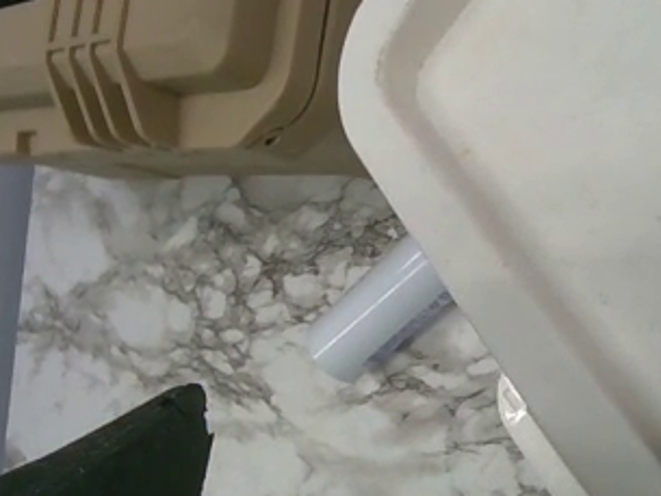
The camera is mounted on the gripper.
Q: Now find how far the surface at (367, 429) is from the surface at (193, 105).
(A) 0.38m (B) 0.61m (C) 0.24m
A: (C)
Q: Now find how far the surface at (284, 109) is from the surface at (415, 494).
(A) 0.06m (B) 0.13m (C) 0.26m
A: (C)
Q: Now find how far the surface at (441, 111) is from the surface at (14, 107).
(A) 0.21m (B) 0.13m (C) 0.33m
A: (C)
